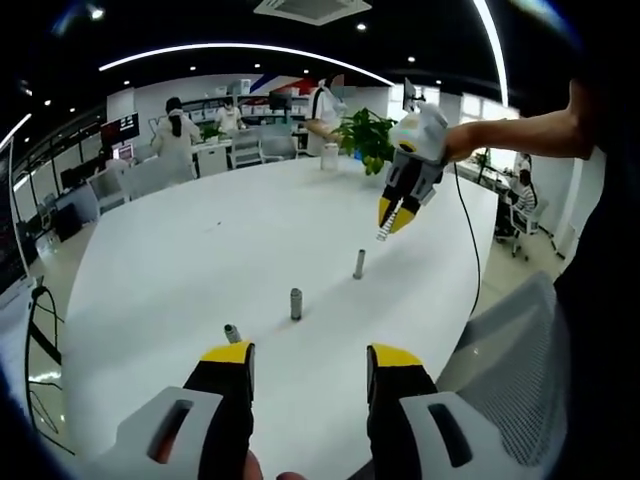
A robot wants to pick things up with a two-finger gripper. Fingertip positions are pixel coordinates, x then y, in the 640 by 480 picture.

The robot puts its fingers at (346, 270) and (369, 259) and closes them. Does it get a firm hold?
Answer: Yes

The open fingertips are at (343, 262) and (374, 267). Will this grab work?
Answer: Yes

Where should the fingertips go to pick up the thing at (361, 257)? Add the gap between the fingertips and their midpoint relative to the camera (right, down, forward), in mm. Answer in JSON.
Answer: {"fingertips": [[346, 264], [371, 266]], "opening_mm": 47, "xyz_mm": [79, 28, 367]}

